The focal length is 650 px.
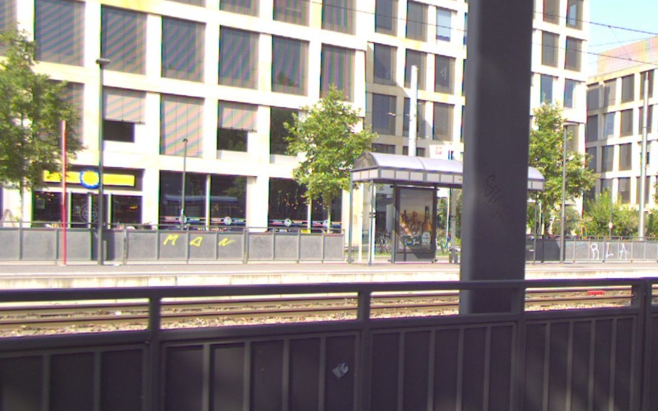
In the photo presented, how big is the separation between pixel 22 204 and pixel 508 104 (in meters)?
33.1

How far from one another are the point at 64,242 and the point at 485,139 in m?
15.0

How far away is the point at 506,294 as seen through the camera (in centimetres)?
254

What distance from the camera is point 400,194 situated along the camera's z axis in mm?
19089

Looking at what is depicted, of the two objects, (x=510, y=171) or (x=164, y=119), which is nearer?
(x=510, y=171)

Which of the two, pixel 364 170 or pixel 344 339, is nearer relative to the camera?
pixel 344 339

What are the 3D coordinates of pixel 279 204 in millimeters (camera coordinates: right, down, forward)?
(-5778, -83, 81338)

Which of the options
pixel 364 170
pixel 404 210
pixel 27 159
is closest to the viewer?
pixel 364 170

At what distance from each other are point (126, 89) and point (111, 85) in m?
0.67

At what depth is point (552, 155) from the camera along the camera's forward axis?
35.3 metres

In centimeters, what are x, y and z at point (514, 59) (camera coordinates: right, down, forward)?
(79, -60, 269)

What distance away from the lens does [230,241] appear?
17.4 m

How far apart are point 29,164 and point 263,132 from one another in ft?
39.3

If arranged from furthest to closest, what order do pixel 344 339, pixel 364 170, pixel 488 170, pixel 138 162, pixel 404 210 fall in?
pixel 138 162 > pixel 404 210 > pixel 364 170 > pixel 344 339 > pixel 488 170

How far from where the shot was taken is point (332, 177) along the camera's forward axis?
29835mm

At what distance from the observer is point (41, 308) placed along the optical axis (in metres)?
11.1

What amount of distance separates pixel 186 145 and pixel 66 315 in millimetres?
25985

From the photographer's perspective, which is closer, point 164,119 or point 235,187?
point 164,119

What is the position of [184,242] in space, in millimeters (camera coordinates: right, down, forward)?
(-3520, 901, 16988)

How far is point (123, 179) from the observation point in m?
34.1

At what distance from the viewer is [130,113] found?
34.1 m

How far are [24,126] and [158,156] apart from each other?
8302 millimetres

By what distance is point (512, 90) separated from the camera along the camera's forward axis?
105 inches
